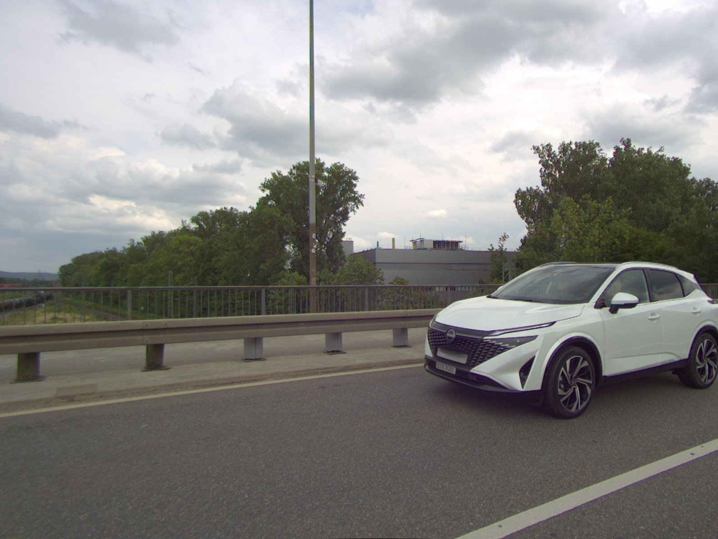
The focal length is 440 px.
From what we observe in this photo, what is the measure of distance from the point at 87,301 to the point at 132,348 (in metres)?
1.55

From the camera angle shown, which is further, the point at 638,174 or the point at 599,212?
the point at 638,174

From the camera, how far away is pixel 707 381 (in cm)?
558

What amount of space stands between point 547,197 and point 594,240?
24236 mm

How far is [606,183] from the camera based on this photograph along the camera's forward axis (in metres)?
64.6

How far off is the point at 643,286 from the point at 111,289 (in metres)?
8.26

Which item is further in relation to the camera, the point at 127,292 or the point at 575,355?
the point at 127,292

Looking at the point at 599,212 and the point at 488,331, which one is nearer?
the point at 488,331

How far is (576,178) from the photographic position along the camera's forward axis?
70676 mm

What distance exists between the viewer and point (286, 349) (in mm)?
7083

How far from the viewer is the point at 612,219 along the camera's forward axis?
48.5 m

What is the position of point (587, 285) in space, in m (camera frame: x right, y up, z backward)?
(3.38, -0.23, -6.37)

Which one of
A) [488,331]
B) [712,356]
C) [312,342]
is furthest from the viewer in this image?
[312,342]

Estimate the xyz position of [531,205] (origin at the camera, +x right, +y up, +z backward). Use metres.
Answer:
(30.96, 10.93, -77.44)

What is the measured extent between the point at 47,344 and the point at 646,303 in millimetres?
7027

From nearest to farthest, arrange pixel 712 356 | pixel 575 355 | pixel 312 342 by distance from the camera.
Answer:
pixel 575 355 < pixel 712 356 < pixel 312 342

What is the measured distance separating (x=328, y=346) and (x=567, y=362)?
3.99m

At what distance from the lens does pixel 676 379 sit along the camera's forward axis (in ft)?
18.7

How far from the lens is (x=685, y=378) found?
5792mm

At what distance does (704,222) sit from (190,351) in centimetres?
5667

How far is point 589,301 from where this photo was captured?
188 inches

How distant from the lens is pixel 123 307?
27.1 feet

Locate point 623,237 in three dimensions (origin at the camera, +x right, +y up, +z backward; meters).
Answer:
(29.96, 3.45, -48.65)
